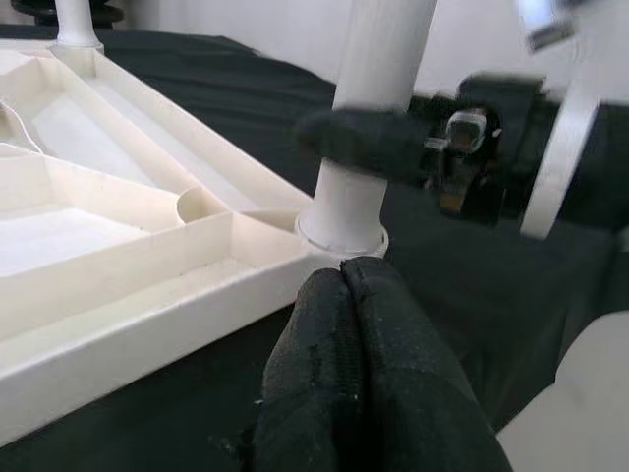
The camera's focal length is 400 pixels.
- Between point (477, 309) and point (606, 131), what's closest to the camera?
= point (606, 131)
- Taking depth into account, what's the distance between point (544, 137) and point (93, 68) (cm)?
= 51.6
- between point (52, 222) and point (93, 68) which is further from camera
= point (93, 68)
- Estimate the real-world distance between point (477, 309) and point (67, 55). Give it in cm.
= 51.4
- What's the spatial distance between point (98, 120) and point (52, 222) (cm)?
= 17.0
